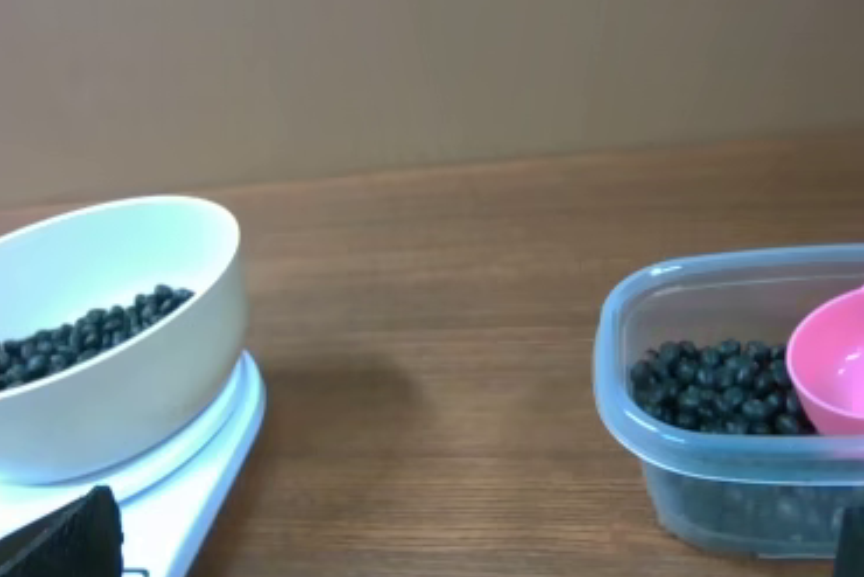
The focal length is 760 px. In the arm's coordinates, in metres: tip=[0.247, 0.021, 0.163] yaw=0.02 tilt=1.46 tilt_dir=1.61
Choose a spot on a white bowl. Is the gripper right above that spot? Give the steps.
White bowl: pixel (54, 428)
Where the gripper would land: below the picture
Error right in the picture ≈ -0.180 m
Error up in the picture ≈ 0.146 m
Picture right, in the arm's axes = (cos(yaw), sin(yaw)) = (cos(0.02), sin(0.02)) = (1.000, 0.020)
Picture up, in the arm's axes = (-sin(yaw), cos(yaw)) = (-0.020, 1.000)
Move = error right × picture right + error up × picture up = -0.180 × (1.000, 0.020) + 0.146 × (-0.020, 1.000) = (-0.183, 0.142) m
New position = tip + move = (0.247, 0.021) + (-0.183, 0.142) = (0.064, 0.163) m
Distance to move = √((-0.183)² + 0.142²) = 0.232 m
Lined up (within 0.02 m)? 0.232 ≥ 0.02, so no
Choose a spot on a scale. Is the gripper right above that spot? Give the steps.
Scale: pixel (166, 484)
Where the gripper would land: below the picture
Error right in the picture ≈ -0.166 m
Error up in the picture ≈ 0.166 m
Picture right, in the arm's axes = (cos(yaw), sin(yaw)) = (cos(0.02), sin(0.02)) = (1.000, 0.020)
Picture up, in the arm's axes = (-sin(yaw), cos(yaw)) = (-0.020, 1.000)
Move = error right × picture right + error up × picture up = -0.166 × (1.000, 0.020) + 0.166 × (-0.020, 1.000) = (-0.169, 0.163) m
New position = tip + move = (0.247, 0.021) + (-0.169, 0.163) = (0.078, 0.184) m
Distance to move = √((-0.169)² + 0.163²) = 0.235 m
Lined up (within 0.02 m)? 0.235 ≥ 0.02, so no
